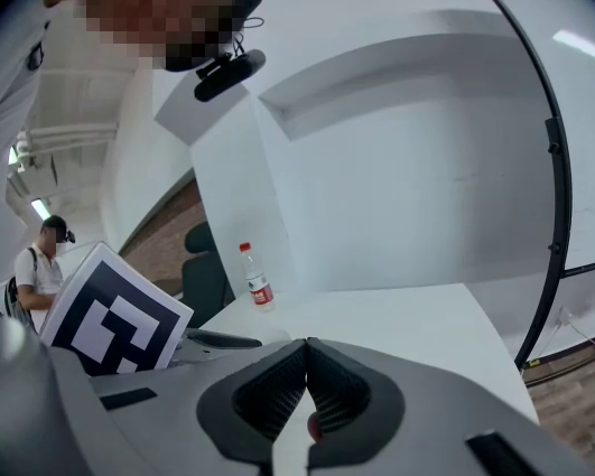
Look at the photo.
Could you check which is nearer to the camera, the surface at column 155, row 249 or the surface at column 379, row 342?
the surface at column 379, row 342
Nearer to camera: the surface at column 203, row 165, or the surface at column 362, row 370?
the surface at column 362, row 370
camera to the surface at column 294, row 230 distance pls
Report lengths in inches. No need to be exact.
22 inches
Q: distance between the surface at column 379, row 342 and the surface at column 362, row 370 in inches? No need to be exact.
11 inches
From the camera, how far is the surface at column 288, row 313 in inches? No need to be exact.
18 inches
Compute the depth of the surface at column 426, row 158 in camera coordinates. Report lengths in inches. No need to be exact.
17 inches
